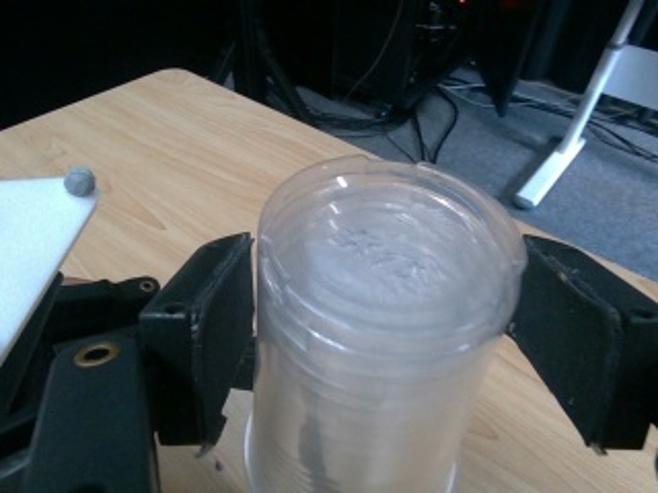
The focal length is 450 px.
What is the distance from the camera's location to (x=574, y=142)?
1478mm

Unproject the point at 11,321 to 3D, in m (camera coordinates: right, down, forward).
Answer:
(-0.063, 0.015, 0.089)

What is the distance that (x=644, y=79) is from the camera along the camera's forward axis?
1284mm

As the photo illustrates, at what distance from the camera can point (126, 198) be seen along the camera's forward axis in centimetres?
37.9

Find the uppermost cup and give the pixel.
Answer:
[387, 255]

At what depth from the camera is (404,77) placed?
150.3cm

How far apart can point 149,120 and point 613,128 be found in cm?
181.7

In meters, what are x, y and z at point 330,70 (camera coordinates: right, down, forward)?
(0.004, -0.568, 1.441)

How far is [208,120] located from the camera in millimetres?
474

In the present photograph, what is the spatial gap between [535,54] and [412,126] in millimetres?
698

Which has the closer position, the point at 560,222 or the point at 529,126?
the point at 560,222

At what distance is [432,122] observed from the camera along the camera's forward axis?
1.716m

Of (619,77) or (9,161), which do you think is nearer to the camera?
(9,161)

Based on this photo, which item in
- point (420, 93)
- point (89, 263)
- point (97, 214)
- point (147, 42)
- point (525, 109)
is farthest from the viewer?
point (525, 109)

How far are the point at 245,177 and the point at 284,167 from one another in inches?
1.50

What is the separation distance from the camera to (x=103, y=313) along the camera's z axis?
0.493ft

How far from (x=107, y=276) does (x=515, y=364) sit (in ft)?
0.926

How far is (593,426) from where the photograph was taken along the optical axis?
7.2cm
